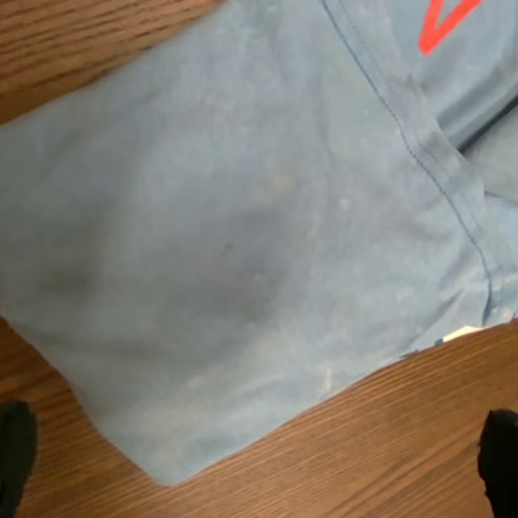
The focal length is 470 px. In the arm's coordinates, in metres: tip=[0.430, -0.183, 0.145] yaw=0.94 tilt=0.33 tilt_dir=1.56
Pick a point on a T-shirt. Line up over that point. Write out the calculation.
T-shirt: at (238, 230)
Where the gripper would land: (178, 250)
Offset right in the picture ~ 0.031 m
Offset up in the picture ~ 0.009 m
Picture right, in the arm's axes = (cos(yaw), sin(yaw)) = (cos(0.94), sin(0.94)) = (0.590, 0.808)
Picture up, in the arm's axes = (-sin(yaw), cos(yaw)) = (-0.808, 0.590)
Move = offset right * picture right + offset up * picture up = 0.031 * (0.590, 0.808) + 0.009 * (-0.808, 0.590) = (0.011, 0.030) m
Goal = tip + move = (0.430, -0.183) + (0.011, 0.030) = (0.441, -0.153) m
Distance to move = sqrt(0.011**2 + 0.030**2) = 0.032 m
Lined up before the move (within 0.02 m)? 0.032 >= 0.02, so no
